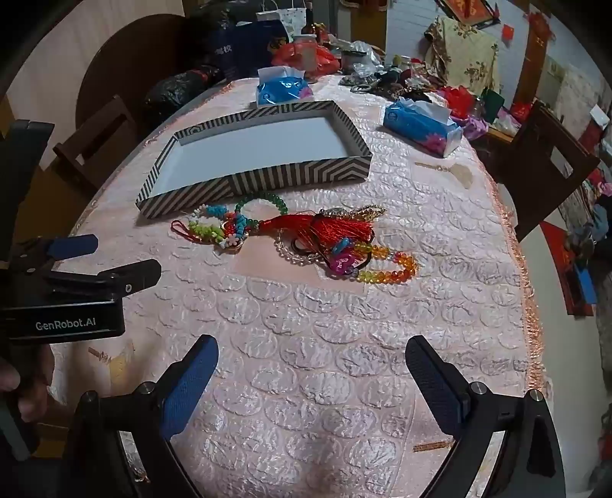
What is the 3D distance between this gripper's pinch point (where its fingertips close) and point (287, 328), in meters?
0.076

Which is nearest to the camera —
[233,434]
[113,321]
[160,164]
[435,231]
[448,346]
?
[113,321]

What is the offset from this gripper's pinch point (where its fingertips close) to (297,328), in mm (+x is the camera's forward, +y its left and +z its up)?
(72, 11, -12)

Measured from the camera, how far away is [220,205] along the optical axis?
0.286m

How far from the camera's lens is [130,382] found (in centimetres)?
17.5

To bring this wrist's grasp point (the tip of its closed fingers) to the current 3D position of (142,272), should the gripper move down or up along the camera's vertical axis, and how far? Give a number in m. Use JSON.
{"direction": "up", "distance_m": 0.036}

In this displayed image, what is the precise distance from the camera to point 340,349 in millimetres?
190

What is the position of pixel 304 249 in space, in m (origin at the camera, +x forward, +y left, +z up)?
(0.240, 0.003, 0.023)

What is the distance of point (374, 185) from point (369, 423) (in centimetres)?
27.6

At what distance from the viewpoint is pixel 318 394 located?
172 mm

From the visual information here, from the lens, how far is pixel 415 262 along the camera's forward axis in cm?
22.7

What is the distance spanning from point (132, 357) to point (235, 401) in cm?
12.9

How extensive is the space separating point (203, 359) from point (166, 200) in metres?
0.262

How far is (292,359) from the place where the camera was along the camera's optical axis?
18.8 cm

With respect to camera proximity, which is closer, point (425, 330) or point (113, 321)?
point (113, 321)

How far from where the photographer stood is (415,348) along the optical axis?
0.335 ft

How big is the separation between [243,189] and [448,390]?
0.962 ft

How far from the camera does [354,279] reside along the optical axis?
22.3cm

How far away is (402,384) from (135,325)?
0.911 feet

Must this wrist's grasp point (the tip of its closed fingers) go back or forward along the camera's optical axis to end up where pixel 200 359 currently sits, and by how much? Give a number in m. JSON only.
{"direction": "back", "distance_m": 0.039}

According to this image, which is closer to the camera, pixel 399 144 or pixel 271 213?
pixel 271 213

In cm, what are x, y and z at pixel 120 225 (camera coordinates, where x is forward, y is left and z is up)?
(29.1, 30.7, 7.5)

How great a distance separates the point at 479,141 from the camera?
123.7cm

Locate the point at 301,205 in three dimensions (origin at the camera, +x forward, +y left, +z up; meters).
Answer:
(0.274, 0.007, 0.079)

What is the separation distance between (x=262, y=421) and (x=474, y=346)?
0.204 meters

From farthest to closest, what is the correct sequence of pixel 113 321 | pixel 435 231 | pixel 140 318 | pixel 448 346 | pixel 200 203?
pixel 200 203 → pixel 435 231 → pixel 140 318 → pixel 448 346 → pixel 113 321

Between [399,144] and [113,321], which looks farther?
[399,144]
